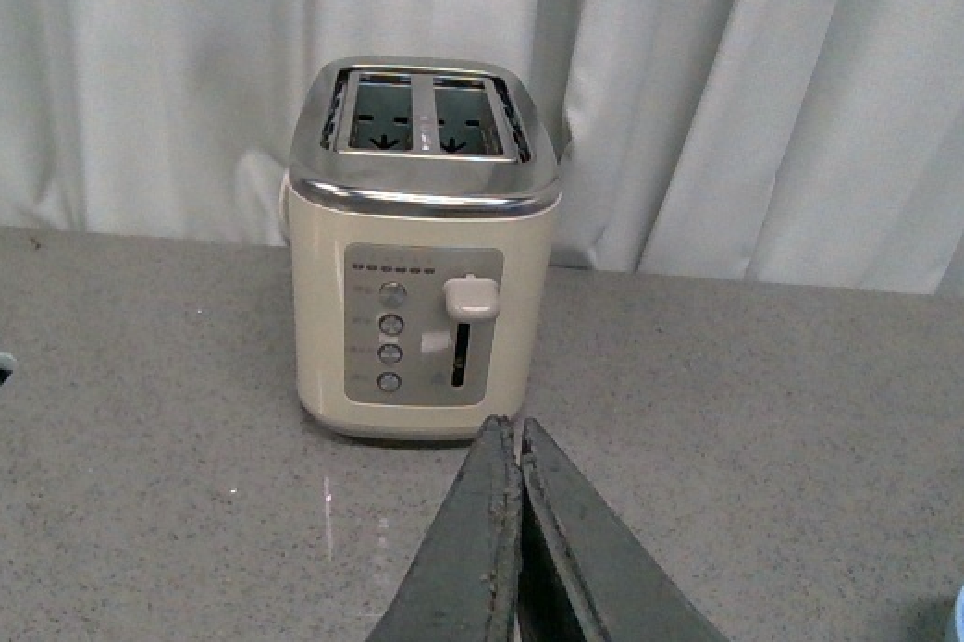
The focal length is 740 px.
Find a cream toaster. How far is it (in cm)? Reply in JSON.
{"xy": [422, 184], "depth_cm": 38.3}
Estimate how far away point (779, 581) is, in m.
0.41
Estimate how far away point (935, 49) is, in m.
0.56
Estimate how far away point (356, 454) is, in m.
0.47
